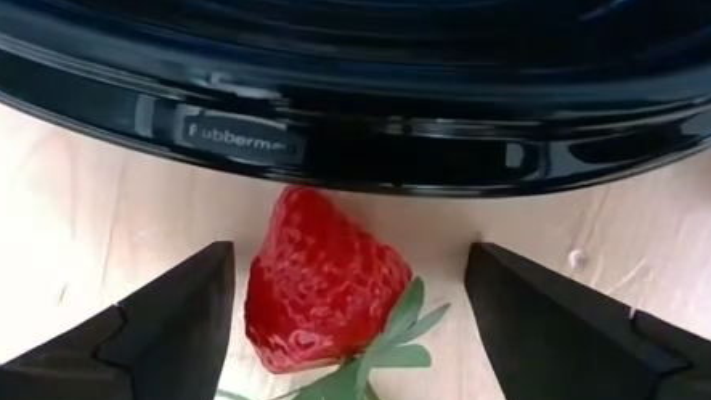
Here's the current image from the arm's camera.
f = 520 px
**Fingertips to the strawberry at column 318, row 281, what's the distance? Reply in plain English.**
The Euclidean distance from the gripper fingertips to the strawberry at column 318, row 281 is 1.9 centimetres.

